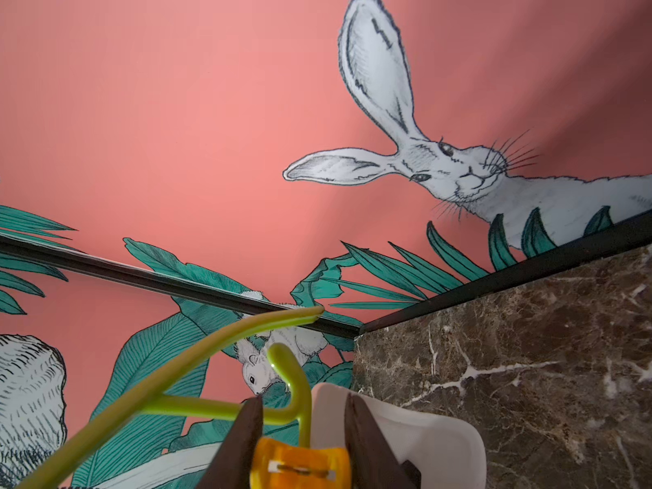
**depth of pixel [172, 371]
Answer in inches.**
3.3 in.

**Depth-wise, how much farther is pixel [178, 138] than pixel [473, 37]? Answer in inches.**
3.8 in.

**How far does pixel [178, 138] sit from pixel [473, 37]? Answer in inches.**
10.2 in.

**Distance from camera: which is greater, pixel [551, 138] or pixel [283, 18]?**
Pixel [551, 138].

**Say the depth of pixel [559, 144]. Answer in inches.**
8.9 in.

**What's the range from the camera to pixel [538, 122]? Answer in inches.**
8.5 in.

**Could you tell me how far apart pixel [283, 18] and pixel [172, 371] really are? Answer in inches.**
7.8 in.

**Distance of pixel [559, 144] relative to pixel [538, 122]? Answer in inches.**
1.1 in.

